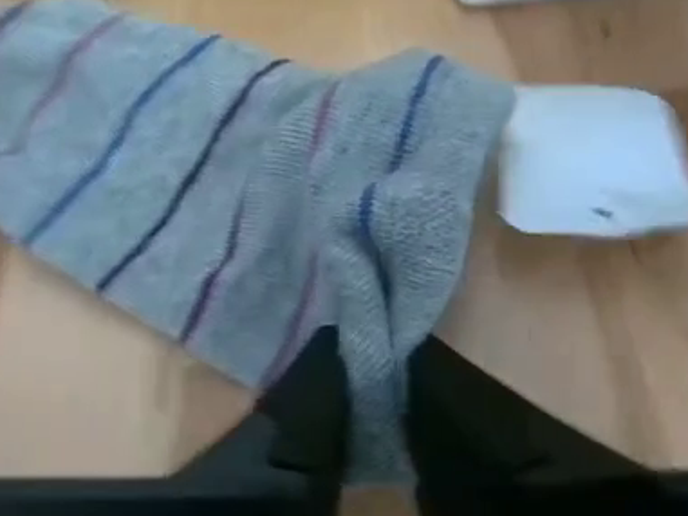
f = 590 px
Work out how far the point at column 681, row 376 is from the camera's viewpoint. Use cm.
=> 10.6 cm.
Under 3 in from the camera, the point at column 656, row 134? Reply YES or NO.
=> NO.
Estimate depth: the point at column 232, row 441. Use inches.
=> 2.5 in.
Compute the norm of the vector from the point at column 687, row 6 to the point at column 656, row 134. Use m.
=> 0.048 m.
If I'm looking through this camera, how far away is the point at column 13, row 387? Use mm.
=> 117 mm.
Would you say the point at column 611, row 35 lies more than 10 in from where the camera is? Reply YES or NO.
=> NO.
